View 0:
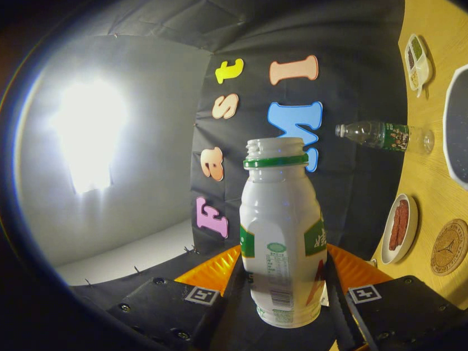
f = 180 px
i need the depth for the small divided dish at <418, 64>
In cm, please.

17.2 cm

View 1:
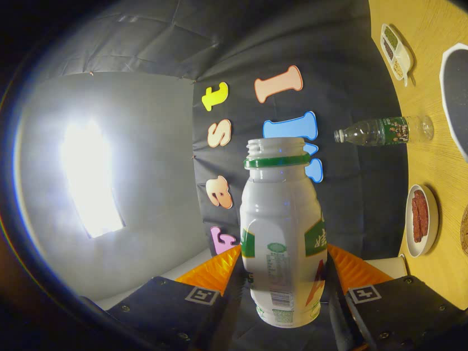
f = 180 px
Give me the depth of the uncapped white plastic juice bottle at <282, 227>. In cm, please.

8.7 cm

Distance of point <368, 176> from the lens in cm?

57.6 cm

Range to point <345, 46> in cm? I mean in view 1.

51.7 cm

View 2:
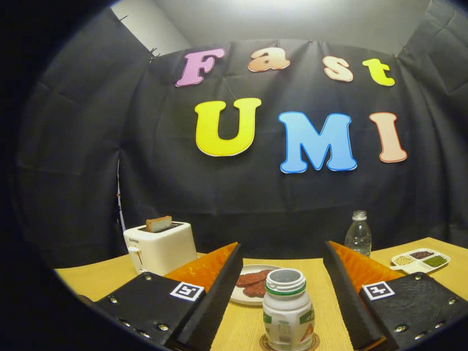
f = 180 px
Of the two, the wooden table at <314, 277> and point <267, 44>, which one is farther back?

point <267, 44>

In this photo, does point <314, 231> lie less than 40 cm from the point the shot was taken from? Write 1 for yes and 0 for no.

0

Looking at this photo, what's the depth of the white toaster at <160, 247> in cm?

36.3 cm

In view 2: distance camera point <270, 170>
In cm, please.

71.4 cm

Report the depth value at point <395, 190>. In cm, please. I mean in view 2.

56.6 cm

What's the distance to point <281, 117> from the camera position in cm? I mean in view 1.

82.6 cm

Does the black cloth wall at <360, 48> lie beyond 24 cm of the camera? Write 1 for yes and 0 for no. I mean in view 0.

1

